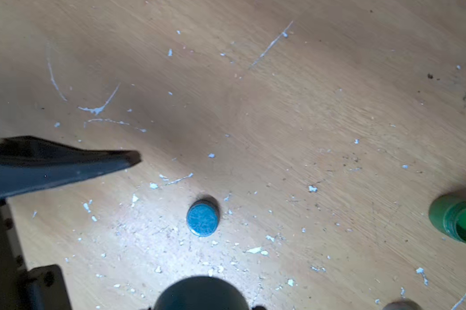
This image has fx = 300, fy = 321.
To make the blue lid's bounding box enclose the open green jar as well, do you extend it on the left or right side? Right
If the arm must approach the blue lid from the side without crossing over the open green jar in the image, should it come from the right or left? Left
